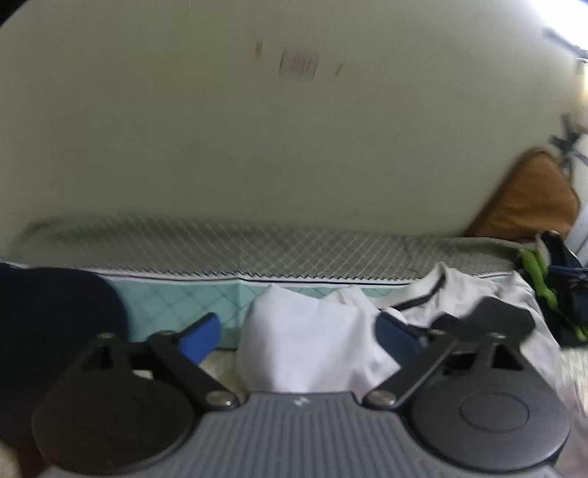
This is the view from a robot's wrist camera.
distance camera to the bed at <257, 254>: 30.9 centimetres
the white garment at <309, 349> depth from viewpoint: 19.5 centimetres
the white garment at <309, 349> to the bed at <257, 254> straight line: 14.4 centimetres
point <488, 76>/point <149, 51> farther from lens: point <488, 76>
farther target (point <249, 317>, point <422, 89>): point <422, 89>
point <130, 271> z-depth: 26.1 centimetres
